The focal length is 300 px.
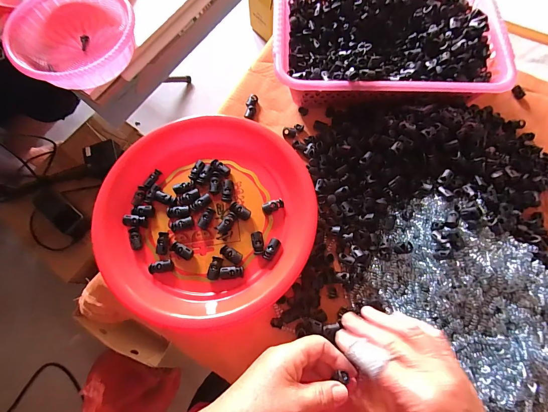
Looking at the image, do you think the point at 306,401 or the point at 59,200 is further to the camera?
the point at 59,200

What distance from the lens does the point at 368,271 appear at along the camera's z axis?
0.351m

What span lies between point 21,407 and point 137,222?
0.805 metres

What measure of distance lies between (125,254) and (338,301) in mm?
259

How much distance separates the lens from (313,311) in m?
0.346

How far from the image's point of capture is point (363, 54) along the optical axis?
0.389 m

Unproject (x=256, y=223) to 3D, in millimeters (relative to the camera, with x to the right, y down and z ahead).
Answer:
(-22, 22, 367)

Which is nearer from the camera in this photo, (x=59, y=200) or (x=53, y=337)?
(x=59, y=200)

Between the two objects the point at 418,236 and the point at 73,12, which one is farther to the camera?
the point at 73,12

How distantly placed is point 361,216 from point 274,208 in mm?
108

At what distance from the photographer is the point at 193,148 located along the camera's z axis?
0.400m

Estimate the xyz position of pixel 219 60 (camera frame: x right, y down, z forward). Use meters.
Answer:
(-0.196, -0.519, 1.057)

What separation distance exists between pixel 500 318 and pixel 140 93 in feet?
2.183

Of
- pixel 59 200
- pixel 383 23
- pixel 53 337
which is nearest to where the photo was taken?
pixel 383 23

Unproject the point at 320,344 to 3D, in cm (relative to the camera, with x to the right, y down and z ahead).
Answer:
(4.7, 13.9, 29.7)

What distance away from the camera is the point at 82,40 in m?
0.448

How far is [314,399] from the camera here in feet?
0.873

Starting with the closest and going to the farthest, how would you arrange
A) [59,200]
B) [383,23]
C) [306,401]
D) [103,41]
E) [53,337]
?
1. [306,401]
2. [383,23]
3. [103,41]
4. [59,200]
5. [53,337]

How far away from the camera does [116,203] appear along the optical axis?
366mm

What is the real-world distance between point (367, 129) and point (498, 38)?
211 millimetres

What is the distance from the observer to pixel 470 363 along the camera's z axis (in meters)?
0.319

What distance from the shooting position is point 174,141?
0.397m

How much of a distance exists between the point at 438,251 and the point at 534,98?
316 millimetres
